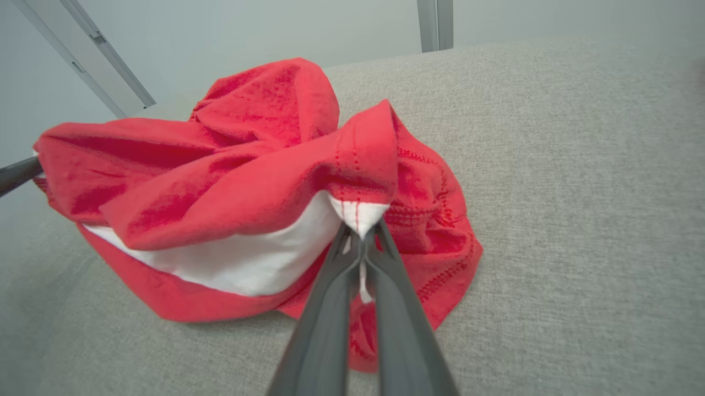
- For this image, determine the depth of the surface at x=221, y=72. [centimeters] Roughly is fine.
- 82 cm.
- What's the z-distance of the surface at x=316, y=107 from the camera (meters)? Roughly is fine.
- 0.15 m.
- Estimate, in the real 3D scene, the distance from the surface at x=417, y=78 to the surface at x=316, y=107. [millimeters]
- 167 mm.
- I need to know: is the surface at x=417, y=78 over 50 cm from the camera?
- Nope.
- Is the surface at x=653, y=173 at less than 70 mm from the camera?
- Nope.
